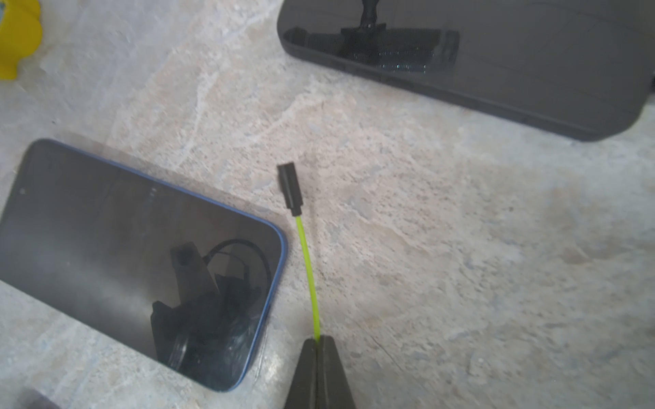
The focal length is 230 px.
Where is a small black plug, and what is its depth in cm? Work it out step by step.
Location: (290, 187)
Edge pixels: (284, 164), (296, 216)
Size in the image = √((296 − 284)² + (216 − 164)²) = 53 px
Real size ≈ 2.1 cm
Distance from the camera = focal length × real size ÷ size in the image = 230 × 2.1 ÷ 53 = 9.1 cm
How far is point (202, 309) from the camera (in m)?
0.102
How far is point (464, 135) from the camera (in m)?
0.100
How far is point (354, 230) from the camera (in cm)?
10.3
